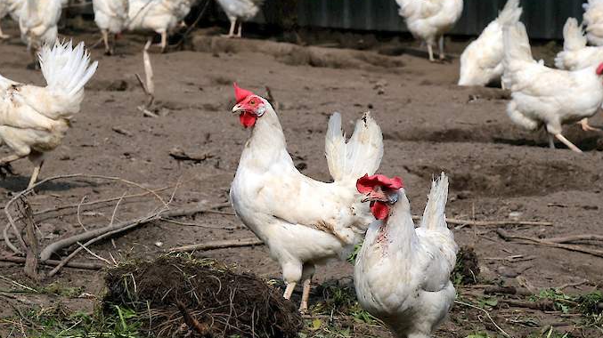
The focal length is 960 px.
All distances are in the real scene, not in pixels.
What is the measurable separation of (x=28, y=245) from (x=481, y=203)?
12.2ft

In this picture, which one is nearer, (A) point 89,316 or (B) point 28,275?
(A) point 89,316

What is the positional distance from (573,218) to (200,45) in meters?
9.45

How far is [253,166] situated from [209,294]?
3.91 feet

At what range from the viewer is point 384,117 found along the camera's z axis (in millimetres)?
10827

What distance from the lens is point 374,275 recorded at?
447 cm

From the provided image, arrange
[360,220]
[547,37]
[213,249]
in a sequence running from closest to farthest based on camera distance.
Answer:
[360,220] < [213,249] < [547,37]

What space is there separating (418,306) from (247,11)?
492 inches

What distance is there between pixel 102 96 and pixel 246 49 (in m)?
4.18

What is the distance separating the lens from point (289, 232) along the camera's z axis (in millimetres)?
5722

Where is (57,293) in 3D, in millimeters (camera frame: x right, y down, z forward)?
(-1440, 735, 5757)

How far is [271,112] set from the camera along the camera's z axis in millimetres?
5904

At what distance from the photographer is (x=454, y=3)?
1451cm

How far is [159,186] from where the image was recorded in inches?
325

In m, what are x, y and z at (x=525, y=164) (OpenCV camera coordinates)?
(2.09, -0.04, 8.91)

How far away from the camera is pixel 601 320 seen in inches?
221

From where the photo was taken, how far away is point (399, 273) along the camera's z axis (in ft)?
14.6

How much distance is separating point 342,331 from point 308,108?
19.8ft

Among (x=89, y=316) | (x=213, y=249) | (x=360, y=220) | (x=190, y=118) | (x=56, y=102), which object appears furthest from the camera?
(x=190, y=118)

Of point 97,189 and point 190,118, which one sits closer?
point 97,189

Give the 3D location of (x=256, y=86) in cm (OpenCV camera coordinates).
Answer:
(-58, -106, 1249)

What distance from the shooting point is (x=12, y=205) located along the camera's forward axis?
759 centimetres

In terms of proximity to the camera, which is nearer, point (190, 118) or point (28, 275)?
point (28, 275)
